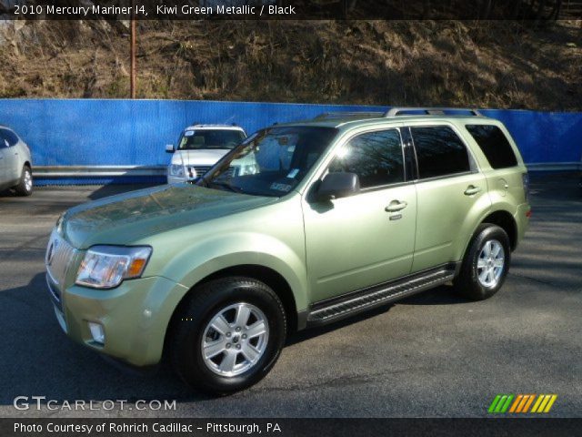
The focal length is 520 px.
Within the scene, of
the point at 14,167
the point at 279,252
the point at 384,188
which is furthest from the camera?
the point at 14,167

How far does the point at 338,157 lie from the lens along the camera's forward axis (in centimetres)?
408

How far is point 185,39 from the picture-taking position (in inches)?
1003

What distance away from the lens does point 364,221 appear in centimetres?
402

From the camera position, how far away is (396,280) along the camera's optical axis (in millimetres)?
4379

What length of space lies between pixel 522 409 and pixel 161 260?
8.05 feet

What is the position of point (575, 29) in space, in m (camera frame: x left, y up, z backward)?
(-18.16, 12.06, -33.44)

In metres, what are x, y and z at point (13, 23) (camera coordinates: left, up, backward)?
(12.95, 9.09, -24.39)

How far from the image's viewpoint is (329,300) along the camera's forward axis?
3922 millimetres

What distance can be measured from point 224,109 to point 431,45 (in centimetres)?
1583

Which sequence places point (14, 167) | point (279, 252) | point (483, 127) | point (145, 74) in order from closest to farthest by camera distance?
point (279, 252) < point (483, 127) < point (14, 167) < point (145, 74)

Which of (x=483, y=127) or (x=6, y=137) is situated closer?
(x=483, y=127)

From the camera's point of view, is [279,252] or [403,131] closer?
[279,252]

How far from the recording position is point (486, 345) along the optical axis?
4277 millimetres

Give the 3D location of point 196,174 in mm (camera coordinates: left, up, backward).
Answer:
(1766, 828, -9820)

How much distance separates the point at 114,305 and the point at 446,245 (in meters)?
2.97

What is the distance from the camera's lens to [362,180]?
4168 mm

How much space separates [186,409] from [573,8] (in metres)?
40.8

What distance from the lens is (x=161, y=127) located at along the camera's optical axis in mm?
15266

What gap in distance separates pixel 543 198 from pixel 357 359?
1074 centimetres

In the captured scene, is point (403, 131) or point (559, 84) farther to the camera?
point (559, 84)

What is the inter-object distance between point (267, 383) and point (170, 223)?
130 cm

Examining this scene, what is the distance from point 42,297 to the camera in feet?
17.2
